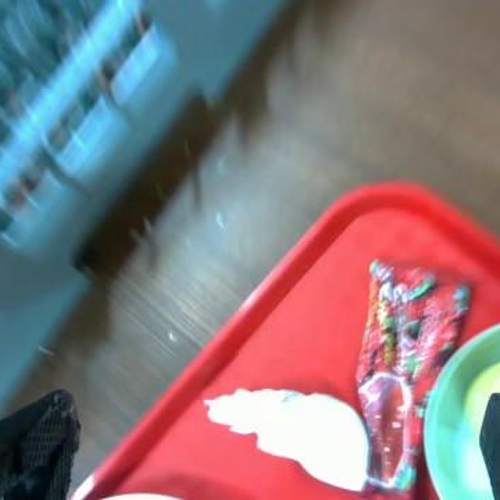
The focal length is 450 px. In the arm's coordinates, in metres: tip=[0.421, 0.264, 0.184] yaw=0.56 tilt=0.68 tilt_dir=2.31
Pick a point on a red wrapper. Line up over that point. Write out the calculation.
Red wrapper: at (417, 293)
Going straight down, the gripper lands at: (323, 378)
Gap right in the image ≈ 0.058 m
Gap up in the image ≈ 0.050 m
Image right, in the arm's axes = (cos(yaw), sin(yaw)) = (cos(0.56), sin(0.56)) = (0.847, 0.531)
Image up, in the arm's axes = (-sin(yaw), cos(yaw)) = (-0.531, 0.847)
Move = gap right × image right + gap up × image up = 0.058 × (0.847, 0.531) + 0.050 × (-0.531, 0.847) = (0.023, 0.073) m
Goal = tip + move = (0.421, 0.264) + (0.023, 0.073) = (0.444, 0.337) m
Distance to move = √(0.023² + 0.073²) = 0.077 m
Already lined up (within 0.02 m)? 0.077 ≥ 0.02, so no
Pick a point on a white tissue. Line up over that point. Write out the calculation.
White tissue: at (309, 429)
Going straight down, the gripper lands at: (323, 378)
Gap right in the image ≈ -0.008 m
Gap up in the image ≈ -0.028 m
Image right, in the arm's axes = (cos(yaw), sin(yaw)) = (cos(0.56), sin(0.56)) = (0.847, 0.531)
Image up, in the arm's axes = (-sin(yaw), cos(yaw)) = (-0.531, 0.847)
Move = gap right × image right + gap up × image up = -0.008 × (0.847, 0.531) + (-0.028) × (-0.531, 0.847) = (0.008, -0.028) m
Goal = tip + move = (0.421, 0.264) + (0.008, -0.028) = (0.429, 0.236) m
Distance to move = √(0.008² + (-0.028)²) = 0.029 m
Already lined up (within 0.02 m)? 0.029 ≥ 0.02, so no
